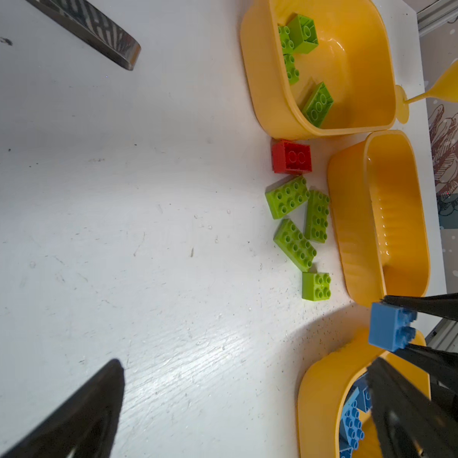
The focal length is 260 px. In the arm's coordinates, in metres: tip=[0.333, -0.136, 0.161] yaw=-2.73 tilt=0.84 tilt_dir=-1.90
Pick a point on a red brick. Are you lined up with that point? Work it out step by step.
Red brick: at (292, 157)
Spot straight below the gripper: (133, 308)
Gap right in the image ≈ 0.166 m
Gap up in the image ≈ 0.149 m
Image right, in the arm's axes = (cos(yaw), sin(yaw)) = (cos(-2.73), sin(-2.73)) = (-0.916, -0.400)
Image up, in the arm's axes = (-sin(yaw), cos(yaw)) = (0.400, -0.916)
Move = gap right × image right + gap up × image up = 0.166 × (-0.916, -0.400) + 0.149 × (0.400, -0.916) = (-0.092, -0.203) m
Target = tip + move = (0.333, -0.136) + (-0.092, -0.203) = (0.241, -0.339) m
Distance to move = √((-0.092)² + (-0.203)²) = 0.223 m
Lined up (within 0.02 m)? 0.223 ≥ 0.02, so no
